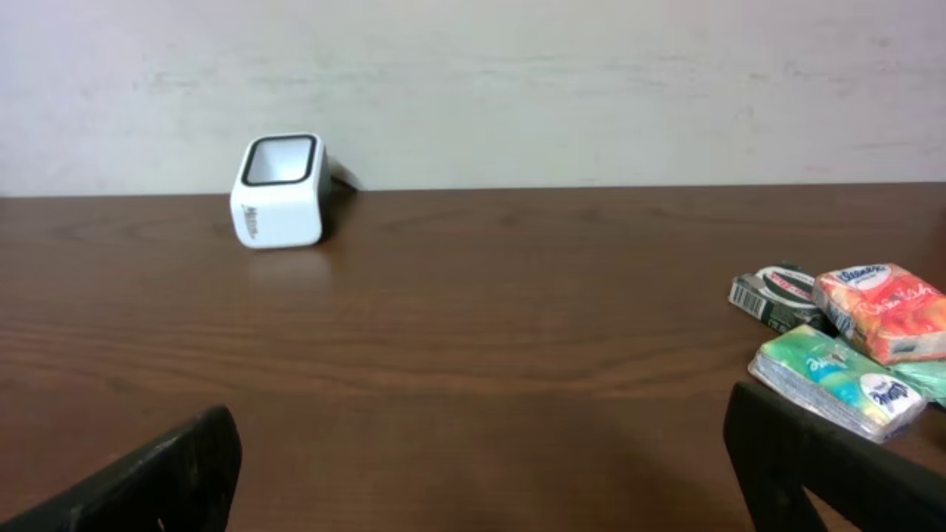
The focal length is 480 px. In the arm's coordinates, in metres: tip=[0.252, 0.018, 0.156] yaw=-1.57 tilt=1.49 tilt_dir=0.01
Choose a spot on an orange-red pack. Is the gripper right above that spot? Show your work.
Orange-red pack: pixel (884, 308)
Where the gripper would land: below the image
Gap right in the image ~ 0.259 m
Gap up in the image ~ 0.187 m
Image right, in the arm's axes = (cos(yaw), sin(yaw)) = (cos(-1.57), sin(-1.57)) = (0.001, -1.000)
Image up, in the arm's axes = (-sin(yaw), cos(yaw)) = (1.000, 0.001)
Move = gap right * image right + gap up * image up = 0.259 * (0.001, -1.000) + 0.187 * (1.000, 0.001) = (0.187, -0.259) m
New position = tip + move = (0.252, 0.018) + (0.187, -0.259) = (0.439, -0.241) m
Distance to move = sqrt(0.187**2 + (-0.259)**2) = 0.319 m
Lined up (within 0.02 m)? 0.319 >= 0.02, so no
